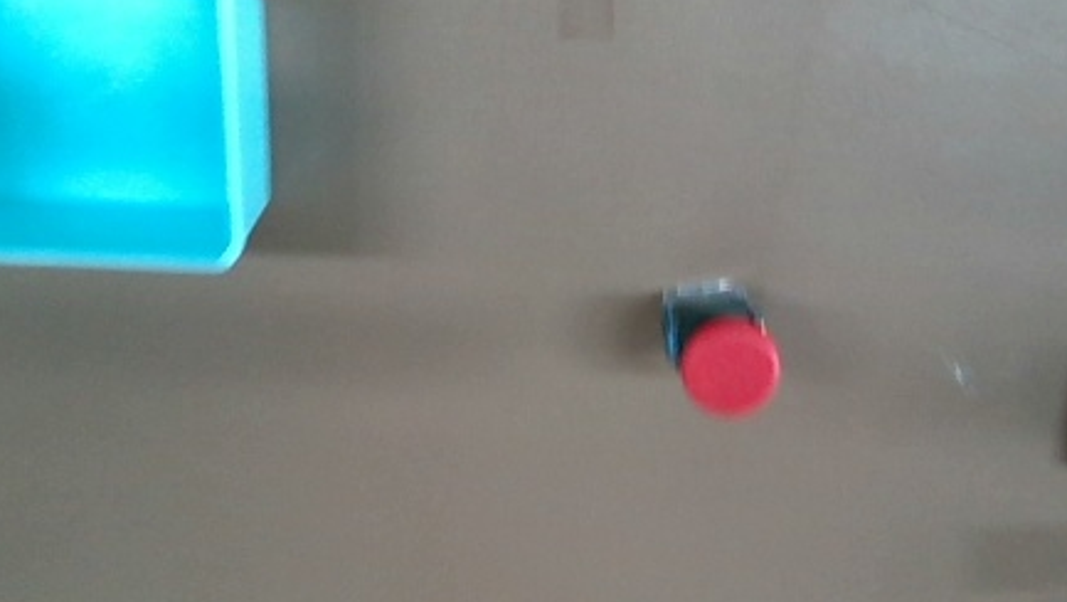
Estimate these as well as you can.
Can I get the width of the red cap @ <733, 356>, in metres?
0.038 metres
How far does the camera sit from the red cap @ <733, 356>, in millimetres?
365 millimetres
